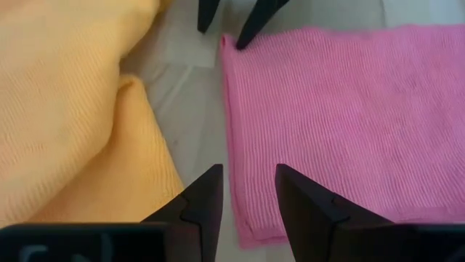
How big is the gap between the gripper tips and the orange towel @ [73, 109] (mm)?
Answer:
101
